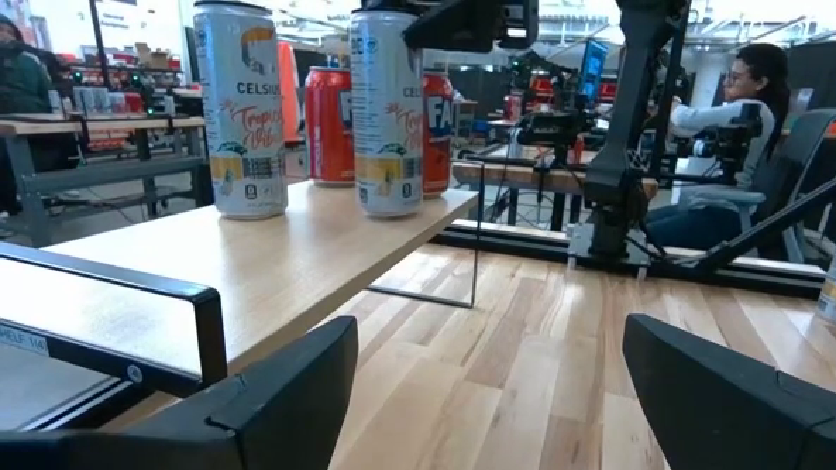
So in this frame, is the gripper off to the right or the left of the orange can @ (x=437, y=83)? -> right
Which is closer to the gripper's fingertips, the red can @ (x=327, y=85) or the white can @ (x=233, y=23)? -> white can
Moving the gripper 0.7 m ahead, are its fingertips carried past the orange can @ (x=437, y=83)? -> Yep
